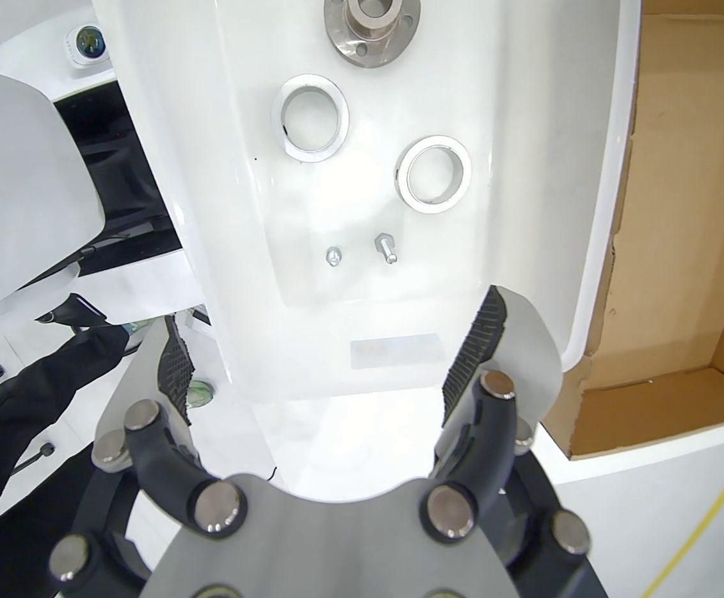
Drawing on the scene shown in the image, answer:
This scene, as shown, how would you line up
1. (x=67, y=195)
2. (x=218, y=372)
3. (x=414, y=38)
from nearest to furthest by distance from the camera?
(x=414, y=38) → (x=67, y=195) → (x=218, y=372)

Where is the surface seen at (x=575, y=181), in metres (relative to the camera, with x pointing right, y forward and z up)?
(0.134, 0.197, 0.074)

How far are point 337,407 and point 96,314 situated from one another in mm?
675

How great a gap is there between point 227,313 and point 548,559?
0.161 metres

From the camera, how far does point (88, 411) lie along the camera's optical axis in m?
1.162

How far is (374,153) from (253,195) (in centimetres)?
9.1

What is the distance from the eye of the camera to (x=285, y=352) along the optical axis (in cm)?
21.9

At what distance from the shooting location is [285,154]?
207mm

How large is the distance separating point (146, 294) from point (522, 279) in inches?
28.00

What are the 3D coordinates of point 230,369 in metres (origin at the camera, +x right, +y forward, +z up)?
(-0.075, 0.165, -0.040)

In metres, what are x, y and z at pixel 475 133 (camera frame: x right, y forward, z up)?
(0.076, 0.211, 0.112)

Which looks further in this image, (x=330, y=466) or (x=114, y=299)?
(x=114, y=299)

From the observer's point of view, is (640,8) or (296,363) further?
(296,363)

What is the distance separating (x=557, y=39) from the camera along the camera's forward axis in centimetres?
18.7

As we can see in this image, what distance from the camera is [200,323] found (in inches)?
40.38

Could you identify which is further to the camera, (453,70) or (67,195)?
(67,195)

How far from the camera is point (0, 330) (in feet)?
0.735

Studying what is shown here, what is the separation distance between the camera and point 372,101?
198 millimetres

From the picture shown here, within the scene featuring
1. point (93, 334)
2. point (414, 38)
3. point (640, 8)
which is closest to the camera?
point (640, 8)

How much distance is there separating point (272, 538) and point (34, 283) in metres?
0.334

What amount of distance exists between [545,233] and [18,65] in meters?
0.817

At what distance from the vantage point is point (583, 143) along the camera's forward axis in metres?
0.185

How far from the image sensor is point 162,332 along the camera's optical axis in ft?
0.332
